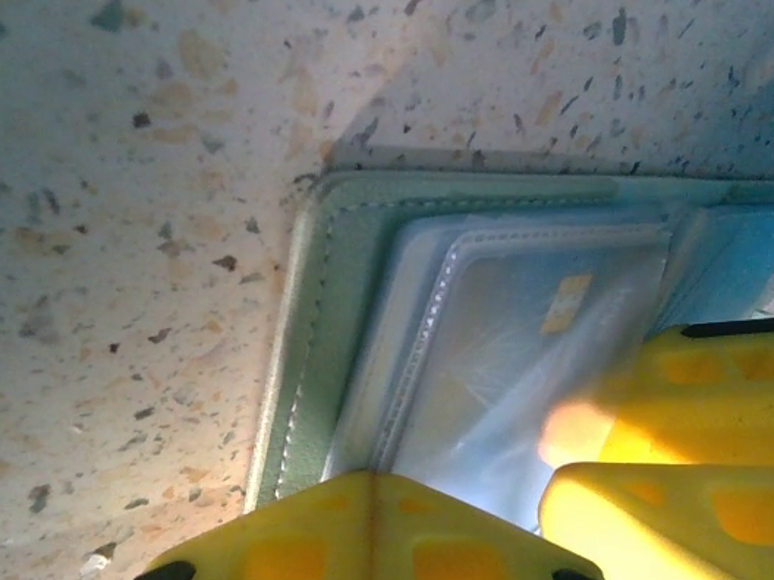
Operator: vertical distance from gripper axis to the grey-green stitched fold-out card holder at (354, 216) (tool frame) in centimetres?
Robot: Should be 5.0 centimeters up.
